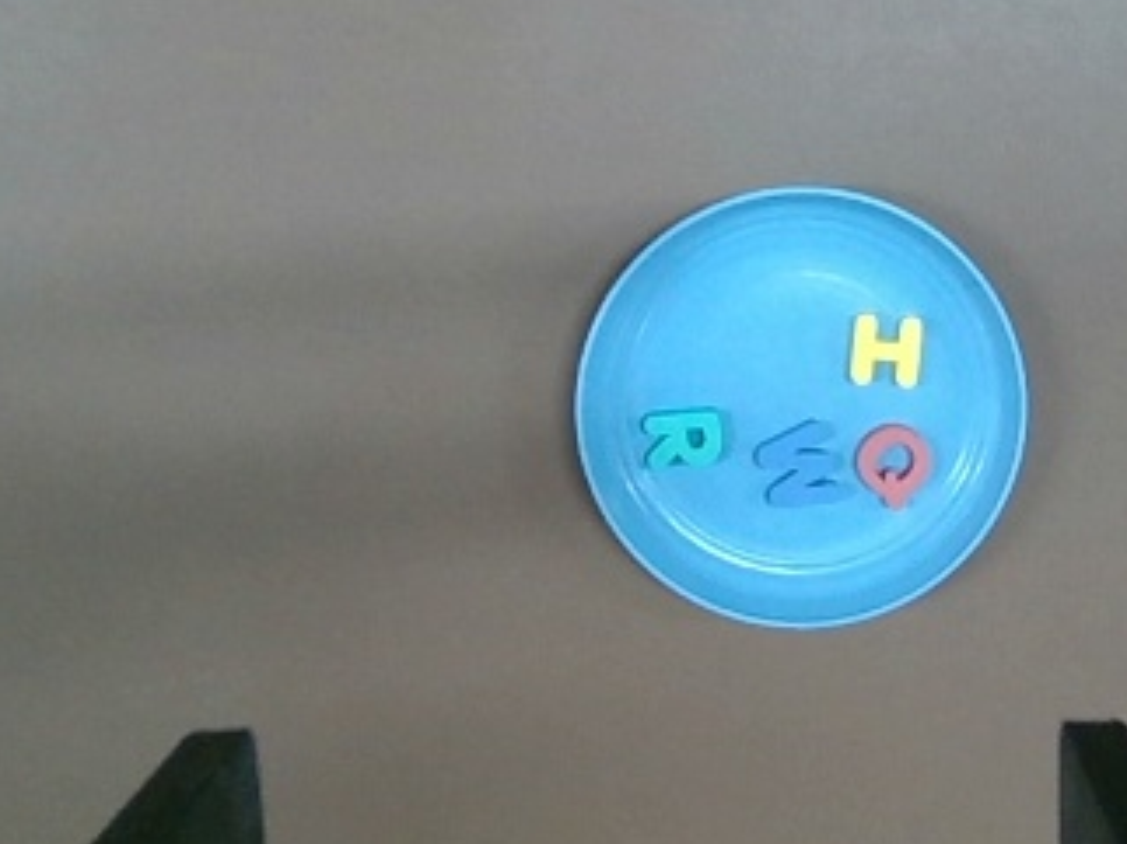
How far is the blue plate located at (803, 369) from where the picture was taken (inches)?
Around 24.0in.
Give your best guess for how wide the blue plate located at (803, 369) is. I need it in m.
Looks like 0.197m.
